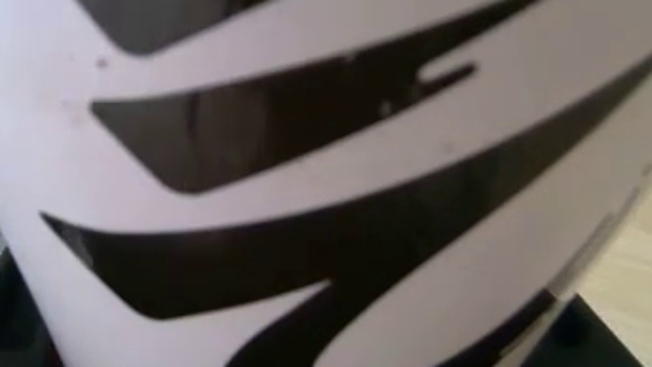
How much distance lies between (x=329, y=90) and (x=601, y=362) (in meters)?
0.061

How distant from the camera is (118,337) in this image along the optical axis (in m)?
0.059

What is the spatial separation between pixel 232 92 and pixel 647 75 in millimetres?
30

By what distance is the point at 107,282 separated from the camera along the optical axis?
5.4 centimetres

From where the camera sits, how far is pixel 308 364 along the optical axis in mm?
60

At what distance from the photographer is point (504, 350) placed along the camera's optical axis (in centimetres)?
6.8

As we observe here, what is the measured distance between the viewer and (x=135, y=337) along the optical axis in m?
0.058

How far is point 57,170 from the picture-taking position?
0.157 feet

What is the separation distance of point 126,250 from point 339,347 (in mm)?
22

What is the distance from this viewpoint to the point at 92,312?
5.8 cm

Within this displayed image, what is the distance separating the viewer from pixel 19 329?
0.263ft

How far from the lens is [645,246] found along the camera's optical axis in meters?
0.309

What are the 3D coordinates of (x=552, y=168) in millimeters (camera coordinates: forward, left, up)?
(51, -17, 1)

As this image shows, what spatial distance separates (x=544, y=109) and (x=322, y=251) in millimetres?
19

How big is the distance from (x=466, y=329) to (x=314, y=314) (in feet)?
0.050

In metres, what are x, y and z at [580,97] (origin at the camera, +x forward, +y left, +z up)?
(0.048, -0.018, 0.006)

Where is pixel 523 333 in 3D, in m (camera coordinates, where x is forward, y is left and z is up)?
(0.067, -0.019, -0.015)
